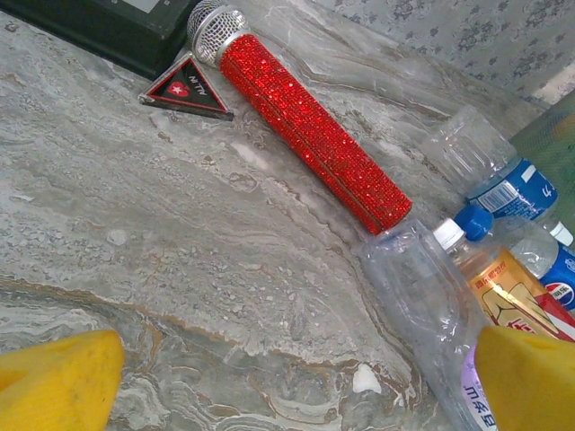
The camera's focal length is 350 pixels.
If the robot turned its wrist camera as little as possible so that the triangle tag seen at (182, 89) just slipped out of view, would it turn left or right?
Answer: Right
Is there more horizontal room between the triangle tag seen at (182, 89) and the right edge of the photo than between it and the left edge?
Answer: Yes
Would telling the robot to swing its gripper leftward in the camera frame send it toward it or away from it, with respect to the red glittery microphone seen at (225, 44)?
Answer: Toward it
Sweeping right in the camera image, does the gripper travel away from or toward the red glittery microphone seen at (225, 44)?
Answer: Away from
